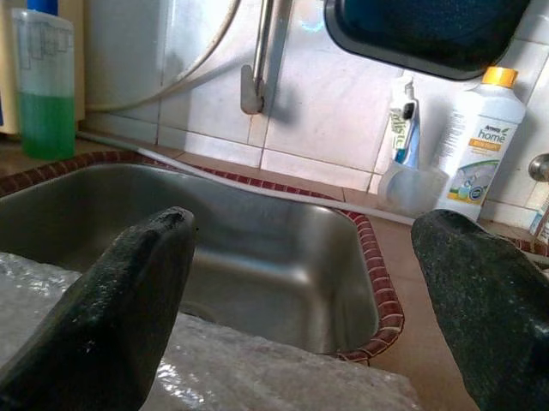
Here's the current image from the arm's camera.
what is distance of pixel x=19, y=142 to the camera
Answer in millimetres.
Around 465 mm.
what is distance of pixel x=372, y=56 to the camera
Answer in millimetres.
Around 515 mm.
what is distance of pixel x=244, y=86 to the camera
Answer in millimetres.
Around 493 mm.
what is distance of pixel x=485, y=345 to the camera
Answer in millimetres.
Around 69 mm.
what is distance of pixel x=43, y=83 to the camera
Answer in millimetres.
Around 408 mm.
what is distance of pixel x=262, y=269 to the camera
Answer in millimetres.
Around 552 mm.
